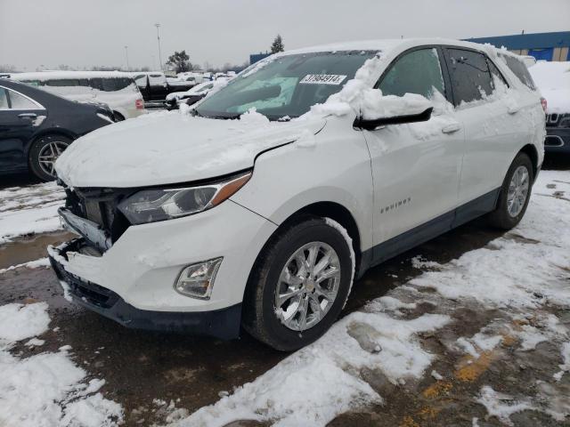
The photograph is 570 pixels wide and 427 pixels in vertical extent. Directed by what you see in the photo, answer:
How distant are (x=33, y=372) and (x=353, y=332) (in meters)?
1.73

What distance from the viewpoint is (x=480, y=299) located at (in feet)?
9.72

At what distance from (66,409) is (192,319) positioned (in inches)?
28.2

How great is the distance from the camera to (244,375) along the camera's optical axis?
2.28 m

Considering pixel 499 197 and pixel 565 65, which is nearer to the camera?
pixel 499 197

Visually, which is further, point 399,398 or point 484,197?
point 484,197

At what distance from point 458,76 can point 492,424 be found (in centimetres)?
252

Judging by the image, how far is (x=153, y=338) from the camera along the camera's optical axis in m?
2.63

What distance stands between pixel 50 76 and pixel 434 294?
11.0 meters

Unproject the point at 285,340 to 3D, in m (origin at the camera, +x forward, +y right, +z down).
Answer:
(2.32, 0.00, 0.67)

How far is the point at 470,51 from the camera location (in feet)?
12.1

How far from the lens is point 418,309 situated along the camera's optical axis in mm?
2855

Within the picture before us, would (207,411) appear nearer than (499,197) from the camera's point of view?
Yes

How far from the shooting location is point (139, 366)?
238 cm

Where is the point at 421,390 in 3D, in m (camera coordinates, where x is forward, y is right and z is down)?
(2.14, 0.66, 0.86)

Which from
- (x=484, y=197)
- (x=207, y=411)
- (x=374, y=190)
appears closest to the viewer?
(x=207, y=411)

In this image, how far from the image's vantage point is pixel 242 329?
8.61 feet

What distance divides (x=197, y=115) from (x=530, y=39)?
135 feet

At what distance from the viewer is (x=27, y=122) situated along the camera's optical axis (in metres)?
6.22

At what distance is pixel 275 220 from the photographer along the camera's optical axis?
82.6 inches

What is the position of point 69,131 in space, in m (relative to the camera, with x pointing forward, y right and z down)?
(6.52, -3.17, -1.22)

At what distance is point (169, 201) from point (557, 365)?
2139 mm

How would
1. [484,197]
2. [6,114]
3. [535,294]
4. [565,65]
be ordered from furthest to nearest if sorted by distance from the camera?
[565,65]
[6,114]
[484,197]
[535,294]
